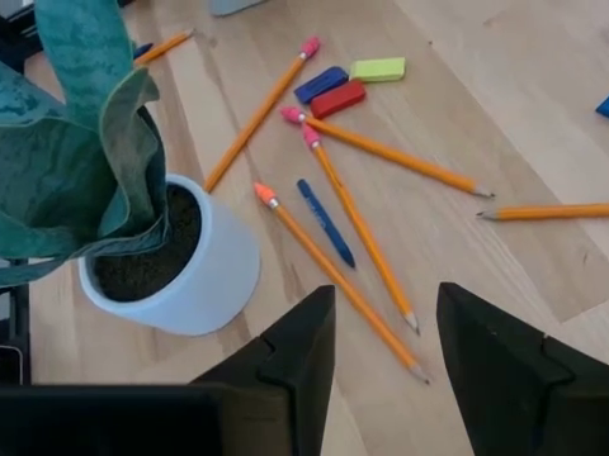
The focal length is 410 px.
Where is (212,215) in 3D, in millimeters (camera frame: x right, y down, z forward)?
(-57, -7, 263)

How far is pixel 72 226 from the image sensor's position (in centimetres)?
20.6

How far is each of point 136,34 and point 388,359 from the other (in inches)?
18.72

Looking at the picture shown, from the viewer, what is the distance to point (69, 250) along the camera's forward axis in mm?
204

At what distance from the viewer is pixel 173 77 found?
451 mm

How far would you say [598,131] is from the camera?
10.74 inches

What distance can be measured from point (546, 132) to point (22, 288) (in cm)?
46.0

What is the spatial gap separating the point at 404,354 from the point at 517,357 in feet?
0.659

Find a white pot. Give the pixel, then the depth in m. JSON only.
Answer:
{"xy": [179, 274], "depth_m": 0.262}

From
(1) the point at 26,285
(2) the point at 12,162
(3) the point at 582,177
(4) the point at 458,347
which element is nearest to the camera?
(4) the point at 458,347

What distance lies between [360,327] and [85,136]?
19.1 cm

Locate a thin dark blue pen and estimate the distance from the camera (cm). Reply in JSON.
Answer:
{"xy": [324, 222], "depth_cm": 31.1}

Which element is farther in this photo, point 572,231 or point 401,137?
point 401,137

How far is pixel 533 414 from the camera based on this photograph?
5.8 cm

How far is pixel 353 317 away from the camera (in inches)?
10.93

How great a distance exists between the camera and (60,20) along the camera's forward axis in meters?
0.190

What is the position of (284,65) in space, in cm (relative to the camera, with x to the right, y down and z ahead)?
(-1.8, -15.9, 40.4)

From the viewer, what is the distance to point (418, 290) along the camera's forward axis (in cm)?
27.0

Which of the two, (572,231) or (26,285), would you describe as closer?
(572,231)
